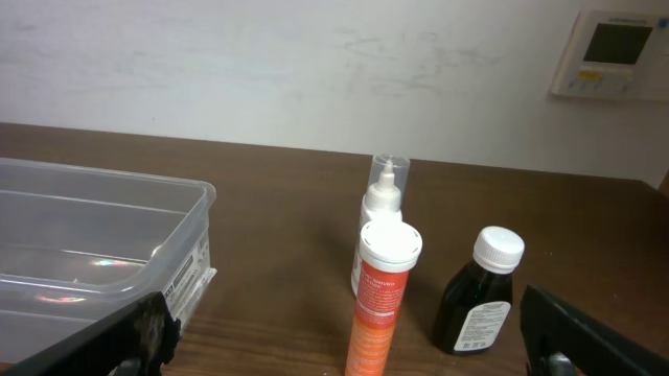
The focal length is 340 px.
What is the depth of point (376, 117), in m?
0.597
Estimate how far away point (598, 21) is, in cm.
50.4
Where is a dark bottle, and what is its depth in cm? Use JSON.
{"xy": [475, 307], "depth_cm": 24.7}
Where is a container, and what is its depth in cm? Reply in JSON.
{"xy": [106, 239], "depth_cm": 33.1}
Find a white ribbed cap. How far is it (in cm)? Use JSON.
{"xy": [498, 245], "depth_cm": 22.8}
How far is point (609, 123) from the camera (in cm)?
58.1
